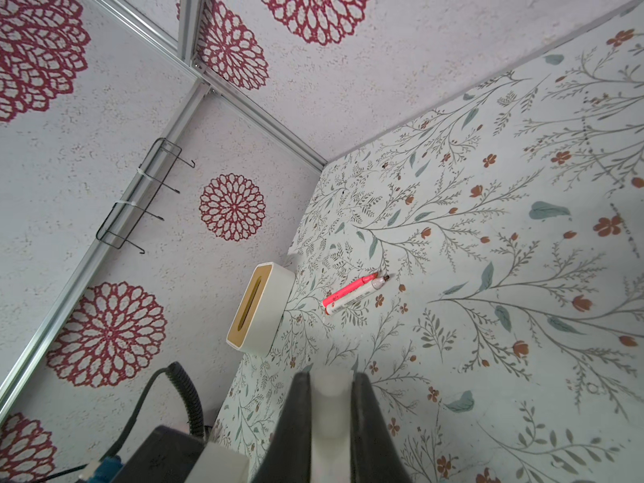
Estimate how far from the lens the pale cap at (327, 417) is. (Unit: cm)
The camera is 8.2 centimetres from the pale cap at (327, 417).
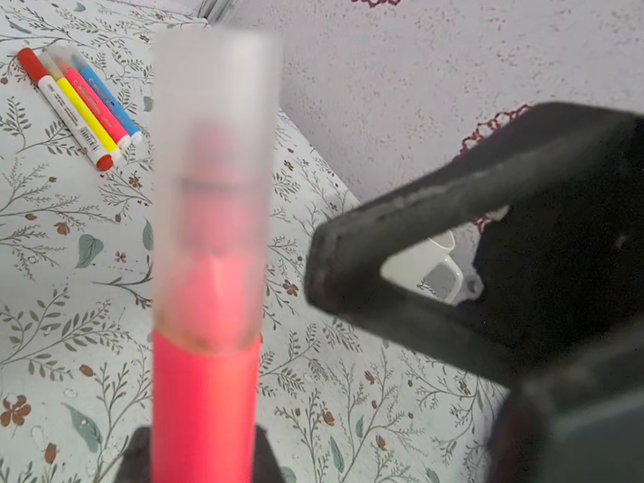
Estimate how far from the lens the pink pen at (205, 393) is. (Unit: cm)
The camera is 5.9 centimetres from the pink pen at (205, 393).
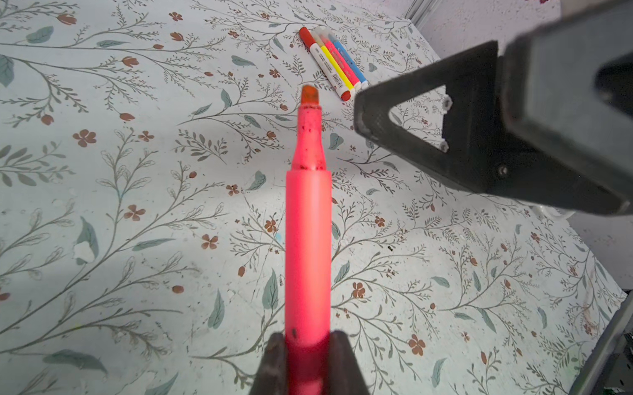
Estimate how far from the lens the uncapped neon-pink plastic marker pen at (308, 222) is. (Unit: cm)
The camera is 8.7 centimetres from the uncapped neon-pink plastic marker pen at (308, 222).
